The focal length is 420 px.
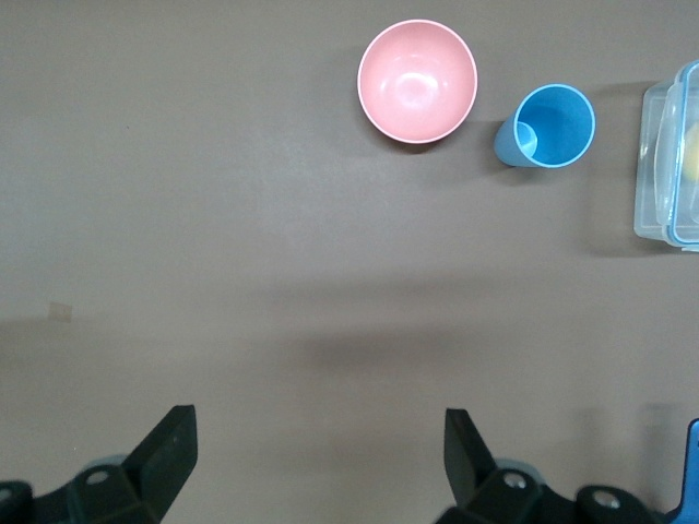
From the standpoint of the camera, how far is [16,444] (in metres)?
0.58

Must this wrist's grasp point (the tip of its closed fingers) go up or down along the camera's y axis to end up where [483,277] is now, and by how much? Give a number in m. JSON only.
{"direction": "up", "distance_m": 0.041}

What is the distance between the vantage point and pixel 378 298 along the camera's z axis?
552mm

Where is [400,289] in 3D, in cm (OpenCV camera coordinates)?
(6.2, 3.4, 55.1)

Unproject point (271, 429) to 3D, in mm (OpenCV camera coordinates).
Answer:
(-110, 226, 573)

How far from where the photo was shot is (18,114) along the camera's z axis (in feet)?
1.73

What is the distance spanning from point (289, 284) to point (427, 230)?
7.50 inches

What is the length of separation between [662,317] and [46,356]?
0.82 meters

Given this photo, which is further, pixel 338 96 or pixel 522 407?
pixel 522 407

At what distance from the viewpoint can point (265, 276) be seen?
0.55 metres

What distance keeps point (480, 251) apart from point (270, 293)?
0.909 ft

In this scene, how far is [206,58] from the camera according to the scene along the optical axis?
1.705 feet

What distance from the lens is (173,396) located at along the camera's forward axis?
0.57 meters

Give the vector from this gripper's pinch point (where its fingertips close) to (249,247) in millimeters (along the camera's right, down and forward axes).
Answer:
(-121, -81, 381)

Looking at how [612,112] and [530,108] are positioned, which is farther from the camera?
[612,112]

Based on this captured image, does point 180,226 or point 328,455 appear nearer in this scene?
point 180,226

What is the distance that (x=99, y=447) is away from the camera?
57.8cm

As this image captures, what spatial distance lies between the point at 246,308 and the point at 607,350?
48.4cm

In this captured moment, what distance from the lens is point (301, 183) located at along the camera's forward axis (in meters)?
0.54

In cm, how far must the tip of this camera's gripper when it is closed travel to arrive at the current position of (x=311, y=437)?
44.9

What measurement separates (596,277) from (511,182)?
6.67 inches

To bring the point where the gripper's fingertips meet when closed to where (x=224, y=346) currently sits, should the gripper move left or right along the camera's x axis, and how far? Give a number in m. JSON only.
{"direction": "left", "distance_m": 0.159}

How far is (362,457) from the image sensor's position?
57.8 cm

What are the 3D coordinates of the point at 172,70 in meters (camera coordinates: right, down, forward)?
(-0.224, -0.241, 0.521)

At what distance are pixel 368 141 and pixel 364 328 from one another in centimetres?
24.0
